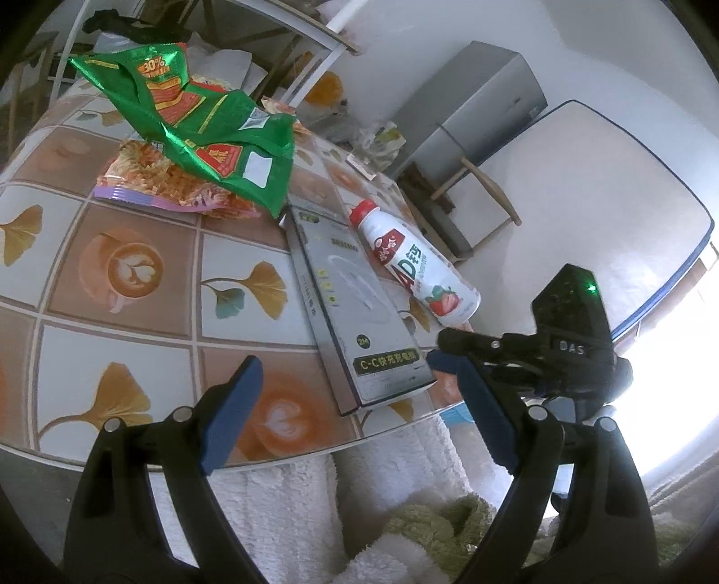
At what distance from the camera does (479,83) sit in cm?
141.6

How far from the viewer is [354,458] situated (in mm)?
212

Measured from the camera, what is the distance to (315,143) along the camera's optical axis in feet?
1.66

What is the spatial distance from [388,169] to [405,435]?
1965 mm

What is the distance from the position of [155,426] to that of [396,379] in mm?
160

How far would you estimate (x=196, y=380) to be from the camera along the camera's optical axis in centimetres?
12.4

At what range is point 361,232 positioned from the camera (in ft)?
1.17

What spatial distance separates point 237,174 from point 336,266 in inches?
4.47

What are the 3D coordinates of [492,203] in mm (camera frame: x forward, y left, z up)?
(1648, -872, 553)

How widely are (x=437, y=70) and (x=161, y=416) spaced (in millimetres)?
2645

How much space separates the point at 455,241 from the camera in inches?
45.02

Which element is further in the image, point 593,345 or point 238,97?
point 238,97

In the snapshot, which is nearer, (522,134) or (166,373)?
(166,373)

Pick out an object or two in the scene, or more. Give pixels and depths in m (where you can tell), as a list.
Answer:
- white strawberry-drink bottle (415, 265): 0.324 m
- orange snack bag (170, 189): 0.152 m
- grey cabinet (472, 107): 1.531 m
- flat grey cable box (351, 309)
- patterned table (134, 359): 0.103 m
- green wrapper (193, 117): 0.183 m

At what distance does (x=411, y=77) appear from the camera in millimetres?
1807

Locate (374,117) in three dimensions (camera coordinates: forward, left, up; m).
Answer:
(2.067, -0.106, 1.461)

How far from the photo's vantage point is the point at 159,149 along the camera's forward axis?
14.7 cm

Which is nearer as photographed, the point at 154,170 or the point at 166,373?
the point at 166,373
